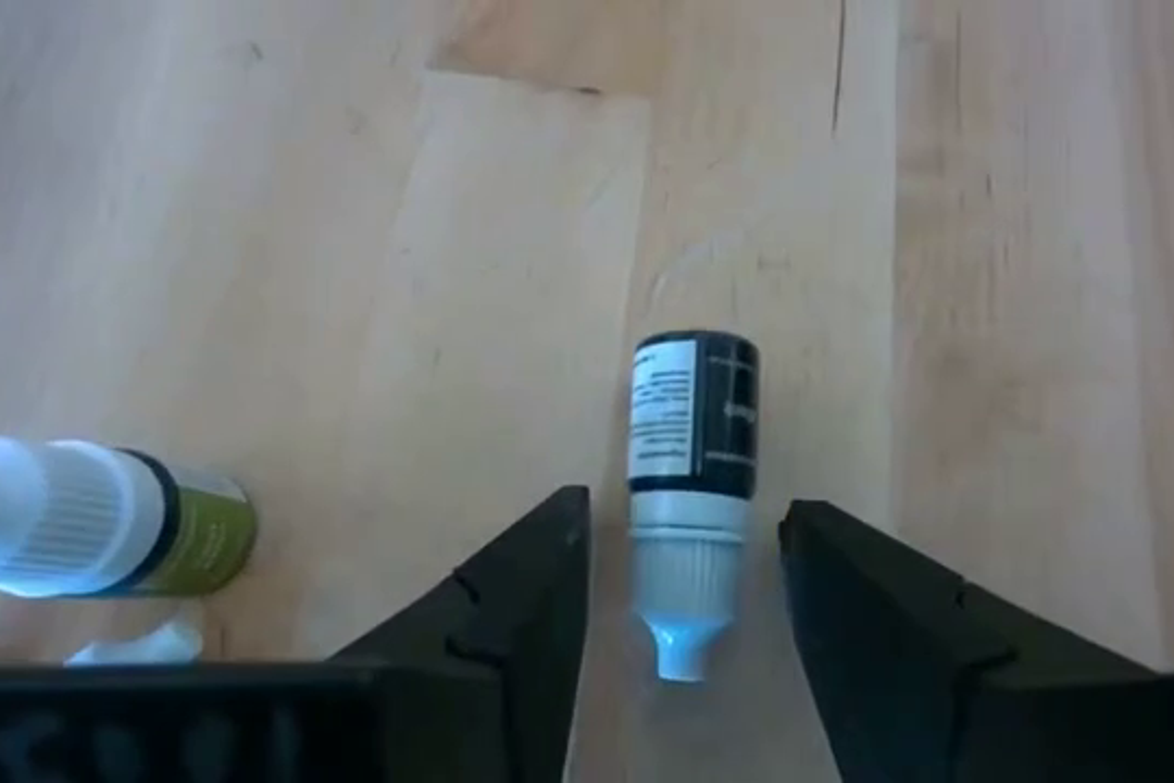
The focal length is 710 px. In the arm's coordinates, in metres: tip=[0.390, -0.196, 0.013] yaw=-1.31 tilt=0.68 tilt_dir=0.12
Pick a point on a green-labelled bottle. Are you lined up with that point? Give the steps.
Green-labelled bottle: pixel (90, 523)
Going straight down, the gripper lands at: (690, 520)
Offset right in the image ≈ -0.074 m
Offset up in the image ≈ -0.005 m
Image right, in the arm's axes = (cos(yaw), sin(yaw)) = (cos(-1.31), sin(-1.31)) = (0.258, -0.966)
Image up, in the arm's axes = (-sin(yaw), cos(yaw)) = (0.966, 0.258)
Move = offset right × image right + offset up × image up = -0.074 × (0.258, -0.966) + (-0.005) × (0.966, 0.258) = (-0.024, 0.070) m
Target = tip + move = (0.390, -0.196) + (-0.024, 0.070) = (0.366, -0.126) m
Length of the move = √((-0.024)² + 0.070²) = 0.074 m
Lined up (within 0.02 m)? 0.074 ≥ 0.02, so no
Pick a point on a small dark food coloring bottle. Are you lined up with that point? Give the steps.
Small dark food coloring bottle: pixel (690, 436)
Going straight down, the gripper lands at: (690, 520)
Offset right in the image ≈ -0.003 m
Offset up in the image ≈ 0.010 m
Image right, in the arm's axes = (cos(yaw), sin(yaw)) = (cos(-1.31), sin(-1.31)) = (0.258, -0.966)
Image up, in the arm's axes = (-sin(yaw), cos(yaw)) = (0.966, 0.258)
Move = offset right × image right + offset up × image up = -0.003 × (0.258, -0.966) + 0.010 × (0.966, 0.258) = (0.009, 0.005) m
Target = tip + move = (0.390, -0.196) + (0.009, 0.005) = (0.399, -0.191) m
Length of the move = √(0.009² + 0.005²) = 0.010 m
Lined up (within 0.02 m)? 0.010 < 0.02, so yes
